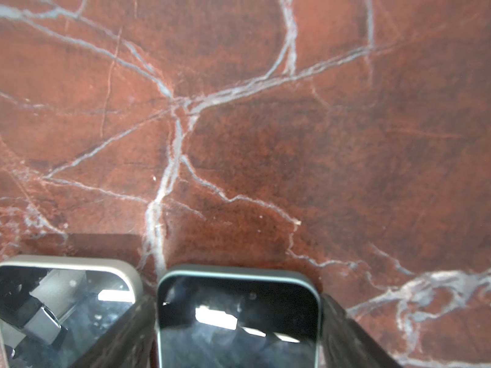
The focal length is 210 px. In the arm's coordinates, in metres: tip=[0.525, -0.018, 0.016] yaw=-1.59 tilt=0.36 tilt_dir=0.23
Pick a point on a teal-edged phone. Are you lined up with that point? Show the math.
Teal-edged phone: at (237, 319)
Going straight down, the gripper lands at: (229, 304)
Error right in the image ≈ 0.003 m
Error up in the image ≈ -0.003 m
Image right, in the arm's axes = (cos(yaw), sin(yaw)) = (cos(-1.59), sin(-1.59)) = (-0.019, -1.000)
Image up, in the arm's axes = (-sin(yaw), cos(yaw)) = (1.000, -0.019)
Move = error right × image right + error up × image up = 0.003 × (-0.019, -1.000) + (-0.003) × (1.000, -0.019) = (-0.003, -0.003) m
Goal = tip + move = (0.525, -0.018) + (-0.003, -0.003) = (0.522, -0.021) m
Distance to move = √((-0.003)² + (-0.003)²) = 0.004 m
Lined up (within 0.02 m)? 0.004 < 0.02, so yes
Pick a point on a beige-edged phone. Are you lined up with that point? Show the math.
Beige-edged phone: at (63, 303)
Going straight down, the gripper lands at: (229, 304)
Error right in the image ≈ -0.078 m
Error up in the image ≈ 0.000 m
Image right, in the arm's axes = (cos(yaw), sin(yaw)) = (cos(-1.59), sin(-1.59)) = (-0.019, -1.000)
Image up, in the arm's axes = (-sin(yaw), cos(yaw)) = (1.000, -0.019)
Move = error right × image right + error up × image up = -0.078 × (-0.019, -1.000) + 0.000 × (1.000, -0.019) = (0.001, 0.078) m
Goal = tip + move = (0.525, -0.018) + (0.001, 0.078) = (0.526, 0.060) m
Distance to move = √(0.001² + 0.078²) = 0.078 m
Lined up (within 0.02 m)? 0.078 ≥ 0.02, so no
